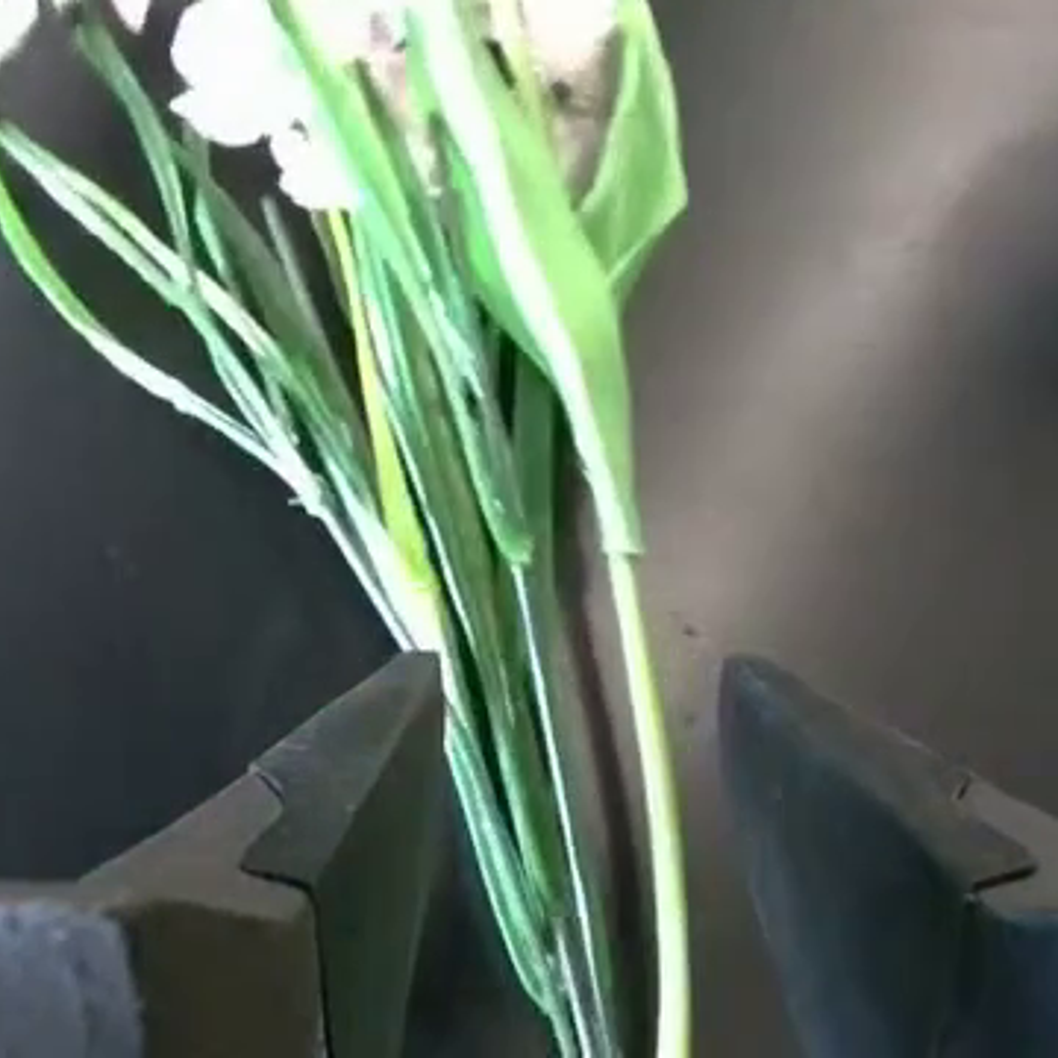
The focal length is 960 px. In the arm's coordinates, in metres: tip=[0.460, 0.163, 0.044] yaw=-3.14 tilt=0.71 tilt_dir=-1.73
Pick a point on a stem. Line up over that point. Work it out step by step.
Stem: pixel (639, 680)
Spot straight below the gripper: (543, 743)
Error right in the image ≈ 0.015 m
Error up in the image ≈ 0.010 m
Image right, in the arm's axes = (cos(yaw), sin(yaw)) = (cos(-3.14), sin(-3.14)) = (-1.000, -0.002)
Image up, in the arm's axes = (-sin(yaw), cos(yaw)) = (0.002, -1.000)
Move = error right × image right + error up × image up = 0.015 × (-1.000, -0.002) + 0.010 × (0.002, -1.000) = (-0.015, -0.010) m
Goal = tip + move = (0.460, 0.163) + (-0.015, -0.010) = (0.445, 0.153) m
Length of the move = √((-0.015)² + (-0.010)²) = 0.018 m
Lined up before moving (within 0.02 m)? 0.018 < 0.02, so yes
